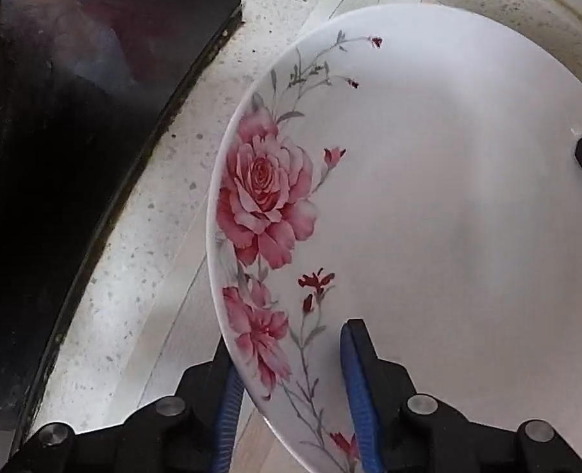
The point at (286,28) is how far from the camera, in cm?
18.7 centimetres from the camera.

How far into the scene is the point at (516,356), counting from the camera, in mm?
About 160 millimetres from the camera.

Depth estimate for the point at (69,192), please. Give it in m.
I'd estimate 0.151 metres.

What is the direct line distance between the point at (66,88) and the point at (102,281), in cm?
About 9.6 centimetres.

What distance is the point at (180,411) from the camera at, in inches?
Roughly 3.1 inches.

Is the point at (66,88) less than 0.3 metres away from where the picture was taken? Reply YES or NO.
YES

